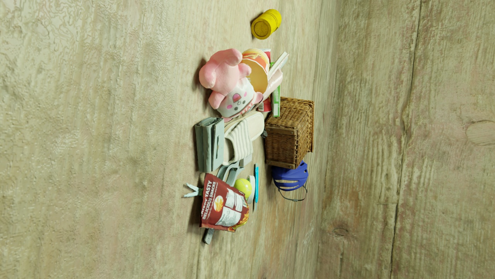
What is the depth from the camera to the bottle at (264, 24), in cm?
120.5
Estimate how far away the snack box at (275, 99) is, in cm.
128.5
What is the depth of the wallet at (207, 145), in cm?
90.6
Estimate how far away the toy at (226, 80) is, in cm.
92.7
